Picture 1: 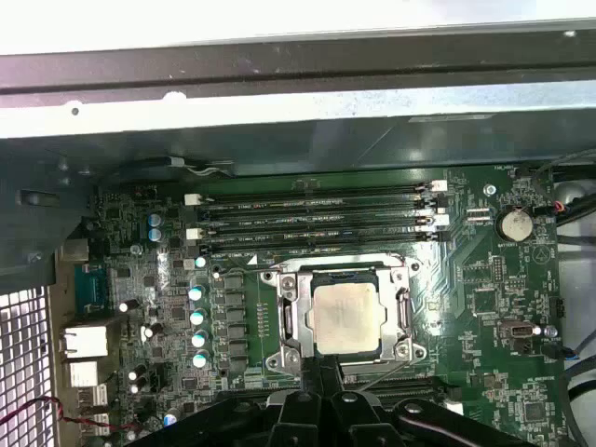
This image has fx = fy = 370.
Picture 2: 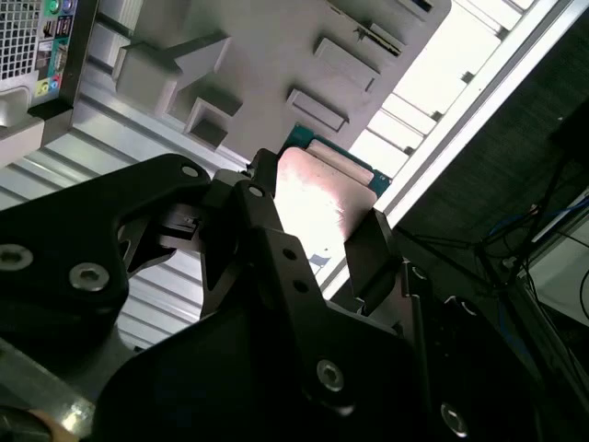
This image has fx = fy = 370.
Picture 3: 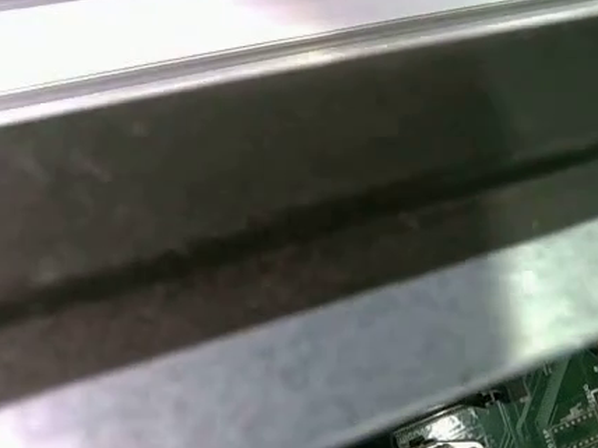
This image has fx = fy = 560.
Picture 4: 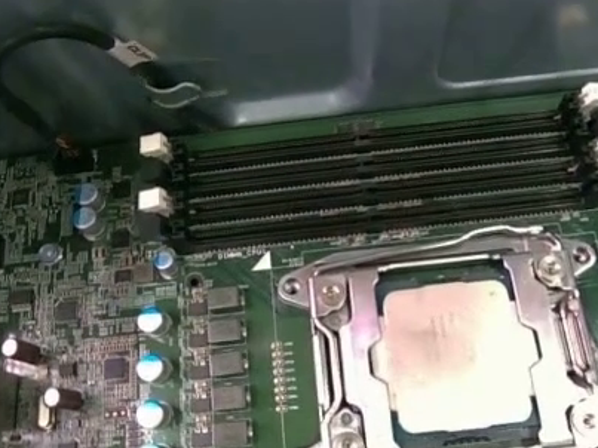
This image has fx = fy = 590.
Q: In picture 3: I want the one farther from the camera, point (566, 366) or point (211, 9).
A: point (211, 9)
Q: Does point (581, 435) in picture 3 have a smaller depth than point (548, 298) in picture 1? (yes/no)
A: Yes
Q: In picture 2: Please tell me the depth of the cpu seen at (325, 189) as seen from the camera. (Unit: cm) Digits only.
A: 15.0
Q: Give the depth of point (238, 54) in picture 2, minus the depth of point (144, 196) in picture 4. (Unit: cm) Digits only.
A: 12.4
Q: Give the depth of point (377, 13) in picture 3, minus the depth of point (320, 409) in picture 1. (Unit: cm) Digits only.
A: 13.2
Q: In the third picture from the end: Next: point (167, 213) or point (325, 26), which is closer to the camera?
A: point (167, 213)
